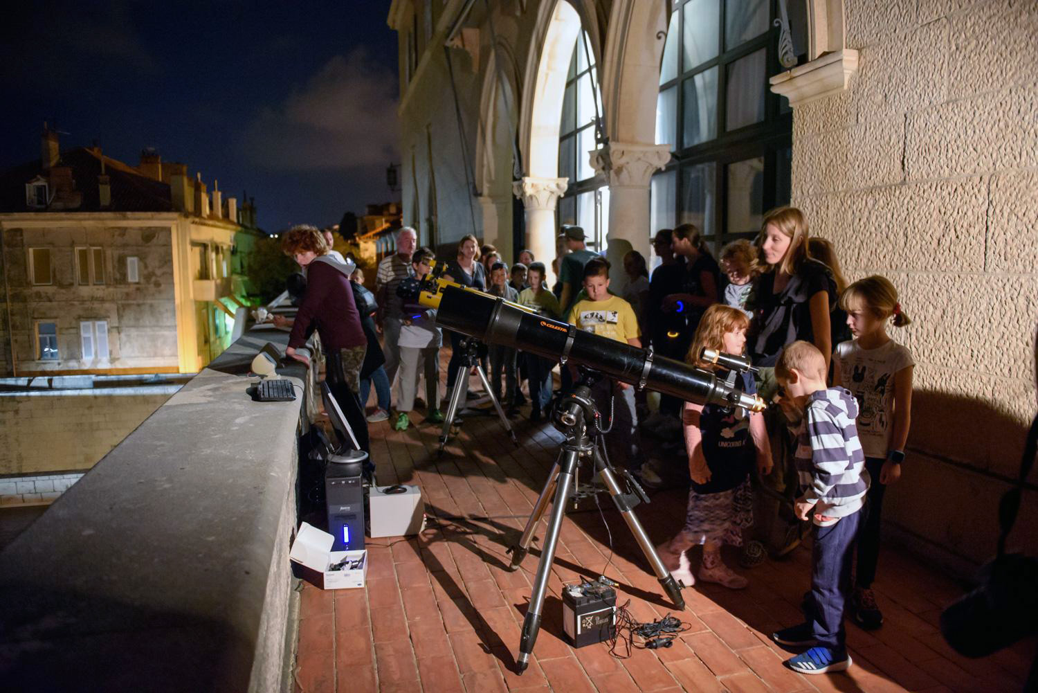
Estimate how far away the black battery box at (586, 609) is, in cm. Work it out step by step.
Edges: (589, 582), (589, 645)
True span: about 27.1 cm
Span in the image = 645 - 582 = 63 px
Focal length: about 650 px
Distance from the camera = focal length * true span / span in the image = 650 * 27.1 / 63 = 279.6 cm
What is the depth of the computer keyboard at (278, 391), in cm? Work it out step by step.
Edges: (256, 391), (294, 389)
True span: about 19.7 cm
Span in the image = sqrt((294 - 256)^2 + (391 - 389)^2) = 38 px
Distance from the camera = focal length * true span / span in the image = 650 * 19.7 / 38 = 337.0 cm
